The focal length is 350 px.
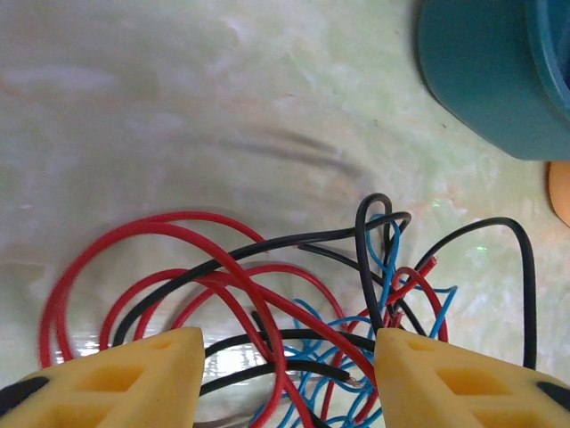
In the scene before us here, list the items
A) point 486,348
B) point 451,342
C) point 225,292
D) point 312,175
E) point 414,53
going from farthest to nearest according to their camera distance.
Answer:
point 486,348, point 451,342, point 414,53, point 312,175, point 225,292

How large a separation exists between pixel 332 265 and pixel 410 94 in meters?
0.100

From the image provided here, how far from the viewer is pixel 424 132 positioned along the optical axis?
0.193 m

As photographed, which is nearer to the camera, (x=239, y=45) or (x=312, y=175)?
(x=239, y=45)

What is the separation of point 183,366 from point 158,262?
5.9cm

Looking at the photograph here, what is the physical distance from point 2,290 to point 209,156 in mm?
79

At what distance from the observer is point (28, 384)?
0.063 m

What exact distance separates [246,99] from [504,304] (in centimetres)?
23.4

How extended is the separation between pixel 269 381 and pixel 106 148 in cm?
11.8

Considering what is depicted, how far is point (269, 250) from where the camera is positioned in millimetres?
144

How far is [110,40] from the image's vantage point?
0.115 metres

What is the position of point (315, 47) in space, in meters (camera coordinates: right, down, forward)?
(0.014, -0.073, 0.154)

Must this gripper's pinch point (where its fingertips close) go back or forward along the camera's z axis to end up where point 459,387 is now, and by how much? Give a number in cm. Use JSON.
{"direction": "back", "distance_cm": 2.3}

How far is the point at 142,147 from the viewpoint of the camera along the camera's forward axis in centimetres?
12.3

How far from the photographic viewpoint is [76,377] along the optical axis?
0.065m

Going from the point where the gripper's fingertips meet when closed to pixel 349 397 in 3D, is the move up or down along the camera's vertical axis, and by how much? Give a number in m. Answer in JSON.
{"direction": "down", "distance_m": 0.067}

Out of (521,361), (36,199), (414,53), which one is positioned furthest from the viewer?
(521,361)

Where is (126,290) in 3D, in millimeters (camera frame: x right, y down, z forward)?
(-58, 28, 126)

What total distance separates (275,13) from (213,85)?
0.042m

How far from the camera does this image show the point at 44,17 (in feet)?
0.348

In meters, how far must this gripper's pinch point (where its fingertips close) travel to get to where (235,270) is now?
0.027

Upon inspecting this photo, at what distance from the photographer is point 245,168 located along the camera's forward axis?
14.3 centimetres

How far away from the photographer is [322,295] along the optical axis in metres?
0.168

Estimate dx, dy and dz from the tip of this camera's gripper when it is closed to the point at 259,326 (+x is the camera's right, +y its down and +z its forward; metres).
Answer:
(-0.012, 0.018, 0.053)

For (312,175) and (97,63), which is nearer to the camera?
(97,63)

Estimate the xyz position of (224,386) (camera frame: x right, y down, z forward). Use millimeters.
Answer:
(-26, 73, 148)
